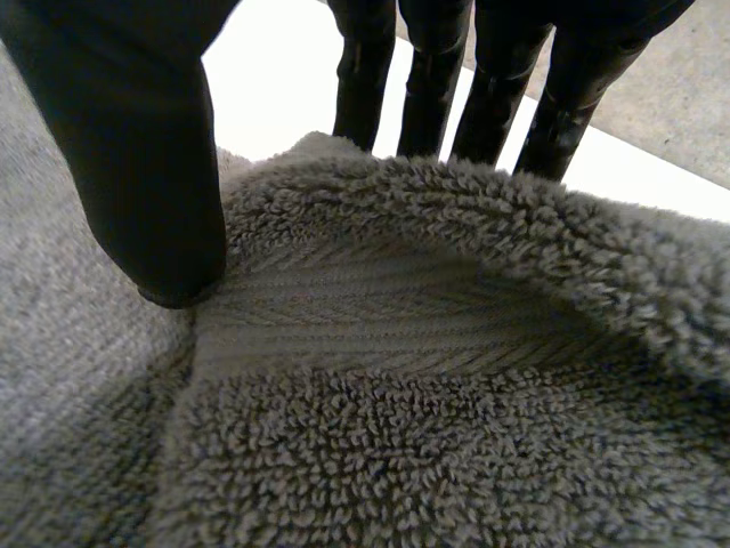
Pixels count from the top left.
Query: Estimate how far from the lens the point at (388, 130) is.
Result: Around 30.2 cm.
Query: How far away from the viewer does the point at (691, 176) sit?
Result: Around 48.3 cm.
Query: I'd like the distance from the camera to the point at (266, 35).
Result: Around 36.7 cm.
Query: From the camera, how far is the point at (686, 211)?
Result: Around 36.5 cm.
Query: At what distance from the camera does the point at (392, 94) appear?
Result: Around 35.6 cm.
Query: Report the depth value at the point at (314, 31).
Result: Around 42.6 cm.
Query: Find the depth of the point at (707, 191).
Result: Around 45.3 cm.
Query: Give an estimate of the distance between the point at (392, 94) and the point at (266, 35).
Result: Around 11.6 cm.
